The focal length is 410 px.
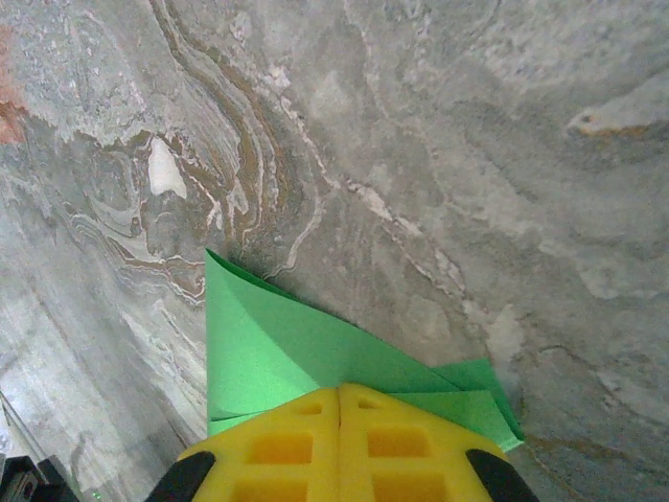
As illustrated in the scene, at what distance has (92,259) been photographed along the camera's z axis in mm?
184

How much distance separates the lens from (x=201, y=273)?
12.4 centimetres

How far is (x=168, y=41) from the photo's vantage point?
0.106 metres

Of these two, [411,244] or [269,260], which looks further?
[269,260]

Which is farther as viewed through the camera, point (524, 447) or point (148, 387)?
point (148, 387)

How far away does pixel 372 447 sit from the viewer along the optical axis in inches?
2.81

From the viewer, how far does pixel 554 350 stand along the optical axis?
6.1cm

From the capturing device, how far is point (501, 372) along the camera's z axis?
0.068m

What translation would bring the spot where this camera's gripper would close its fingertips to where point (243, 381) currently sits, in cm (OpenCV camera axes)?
(-2.7, 0.1, 2.2)

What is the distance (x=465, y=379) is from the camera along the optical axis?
7.3 centimetres

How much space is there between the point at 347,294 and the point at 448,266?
0.025 meters

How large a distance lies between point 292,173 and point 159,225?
0.067 metres

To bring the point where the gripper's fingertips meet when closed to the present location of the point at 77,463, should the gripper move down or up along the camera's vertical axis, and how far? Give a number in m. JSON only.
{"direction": "down", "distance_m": 0.137}

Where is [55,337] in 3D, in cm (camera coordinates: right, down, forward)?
(-18.5, 5.7, 26.8)

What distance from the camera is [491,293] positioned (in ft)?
0.215

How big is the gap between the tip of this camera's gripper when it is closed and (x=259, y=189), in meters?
0.054

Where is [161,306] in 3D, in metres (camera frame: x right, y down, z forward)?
(-0.063, 0.020, 0.148)

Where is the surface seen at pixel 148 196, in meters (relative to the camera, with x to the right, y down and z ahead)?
(-0.061, -0.018, 0.134)

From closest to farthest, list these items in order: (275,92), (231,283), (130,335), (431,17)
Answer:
(431,17) → (275,92) → (231,283) → (130,335)

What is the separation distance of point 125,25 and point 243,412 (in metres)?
0.118

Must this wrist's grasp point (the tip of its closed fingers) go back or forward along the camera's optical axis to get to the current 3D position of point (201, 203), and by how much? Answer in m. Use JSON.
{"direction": "forward", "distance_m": 0.021}

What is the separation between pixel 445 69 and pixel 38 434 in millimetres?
545

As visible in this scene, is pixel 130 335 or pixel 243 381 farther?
pixel 130 335

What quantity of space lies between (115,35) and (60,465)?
43.0 centimetres

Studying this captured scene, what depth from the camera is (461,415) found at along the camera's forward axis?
0.072 meters

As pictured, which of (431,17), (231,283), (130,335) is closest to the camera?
(431,17)

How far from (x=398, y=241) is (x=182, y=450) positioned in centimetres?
14.9
